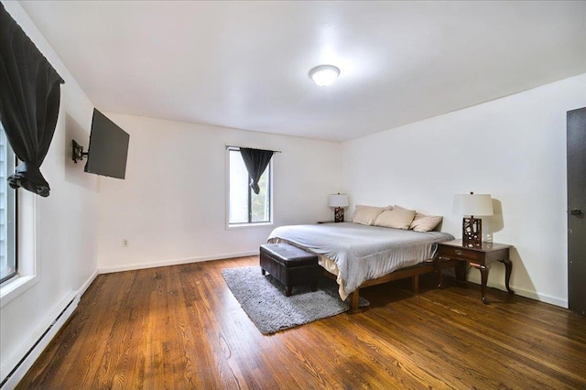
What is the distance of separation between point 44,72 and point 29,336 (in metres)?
1.79

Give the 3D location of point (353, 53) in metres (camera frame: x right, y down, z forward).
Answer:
(0.52, -1.21, 2.09)

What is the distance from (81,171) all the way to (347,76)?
3143mm

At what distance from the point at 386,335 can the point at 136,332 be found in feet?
6.95

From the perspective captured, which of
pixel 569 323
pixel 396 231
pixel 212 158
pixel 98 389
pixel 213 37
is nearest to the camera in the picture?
pixel 98 389

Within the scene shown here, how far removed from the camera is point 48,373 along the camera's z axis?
5.26ft

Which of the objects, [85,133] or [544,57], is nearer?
[544,57]

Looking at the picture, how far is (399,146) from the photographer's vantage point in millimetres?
4309

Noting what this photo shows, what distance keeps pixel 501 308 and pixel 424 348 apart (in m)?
1.30

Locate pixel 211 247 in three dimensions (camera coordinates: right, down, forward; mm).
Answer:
(-1457, 936, 4352)

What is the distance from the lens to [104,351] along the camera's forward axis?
183 cm

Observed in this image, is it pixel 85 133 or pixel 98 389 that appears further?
pixel 85 133

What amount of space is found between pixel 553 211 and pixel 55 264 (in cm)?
492

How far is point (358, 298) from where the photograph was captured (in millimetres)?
2541

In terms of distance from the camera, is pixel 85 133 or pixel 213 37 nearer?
pixel 213 37

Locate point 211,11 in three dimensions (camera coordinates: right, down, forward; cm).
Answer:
(-54, -121, 162)

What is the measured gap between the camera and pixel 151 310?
248 cm

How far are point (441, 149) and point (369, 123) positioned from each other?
1182 mm

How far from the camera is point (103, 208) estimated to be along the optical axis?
367cm

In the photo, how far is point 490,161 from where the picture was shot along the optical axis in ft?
10.3

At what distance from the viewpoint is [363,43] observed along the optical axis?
1.95m

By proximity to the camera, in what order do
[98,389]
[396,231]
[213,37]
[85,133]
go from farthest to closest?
[396,231], [85,133], [213,37], [98,389]

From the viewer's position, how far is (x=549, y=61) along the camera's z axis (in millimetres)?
2227
